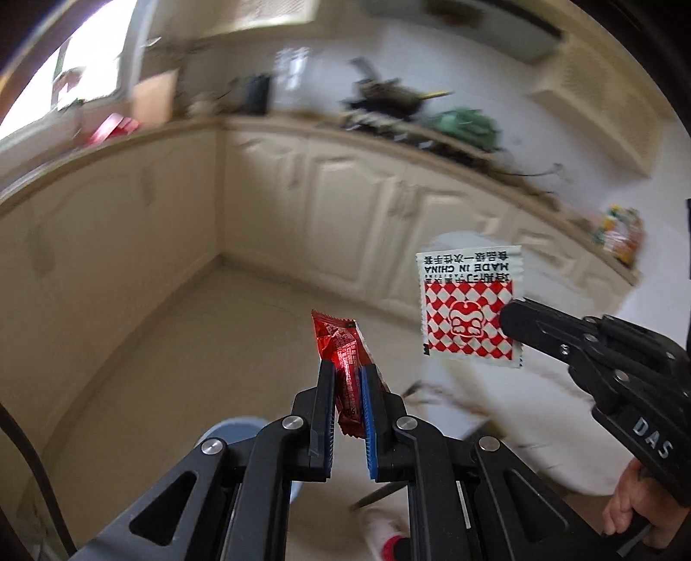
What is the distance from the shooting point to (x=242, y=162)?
38.95 inches

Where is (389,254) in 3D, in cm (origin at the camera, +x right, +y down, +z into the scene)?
(17.1, -19.4, 107.5)

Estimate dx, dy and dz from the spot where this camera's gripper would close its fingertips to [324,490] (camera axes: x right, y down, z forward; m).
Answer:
(-0.065, 0.519, 0.552)

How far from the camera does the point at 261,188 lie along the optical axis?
3.436 ft

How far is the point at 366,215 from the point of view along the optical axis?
3.291ft

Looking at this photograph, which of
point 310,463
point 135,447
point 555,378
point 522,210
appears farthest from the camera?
point 522,210

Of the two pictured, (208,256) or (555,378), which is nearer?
(555,378)

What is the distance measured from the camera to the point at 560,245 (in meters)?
0.81

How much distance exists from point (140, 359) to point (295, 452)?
110.8 cm

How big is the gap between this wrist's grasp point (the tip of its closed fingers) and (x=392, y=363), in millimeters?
987

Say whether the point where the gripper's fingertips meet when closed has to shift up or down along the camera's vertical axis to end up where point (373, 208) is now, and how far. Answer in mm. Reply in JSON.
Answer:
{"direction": "up", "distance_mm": 387}

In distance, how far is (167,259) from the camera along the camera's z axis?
3.068 ft

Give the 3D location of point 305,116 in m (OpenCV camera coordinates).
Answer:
(-0.214, -0.985, 1.202)

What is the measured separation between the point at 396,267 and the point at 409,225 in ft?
0.64

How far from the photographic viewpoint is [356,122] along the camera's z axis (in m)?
0.98

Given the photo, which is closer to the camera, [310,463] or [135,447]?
[310,463]

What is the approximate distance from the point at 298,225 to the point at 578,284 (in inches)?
48.39

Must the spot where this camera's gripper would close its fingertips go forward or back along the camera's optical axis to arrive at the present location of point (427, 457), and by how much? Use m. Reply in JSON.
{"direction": "back", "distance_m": 0.071}

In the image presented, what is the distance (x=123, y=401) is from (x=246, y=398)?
1.564 ft

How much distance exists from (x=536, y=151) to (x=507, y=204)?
0.66 m

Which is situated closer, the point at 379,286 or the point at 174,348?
the point at 174,348

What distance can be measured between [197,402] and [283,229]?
77.7 cm

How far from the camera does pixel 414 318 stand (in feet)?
4.07

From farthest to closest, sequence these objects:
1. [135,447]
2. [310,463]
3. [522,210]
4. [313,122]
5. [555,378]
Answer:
[313,122] → [522,210] → [135,447] → [555,378] → [310,463]

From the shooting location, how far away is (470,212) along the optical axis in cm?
86.8

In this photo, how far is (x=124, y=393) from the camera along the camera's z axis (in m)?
0.71

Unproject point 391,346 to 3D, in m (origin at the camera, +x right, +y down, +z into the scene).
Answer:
(0.189, 0.183, 1.147)
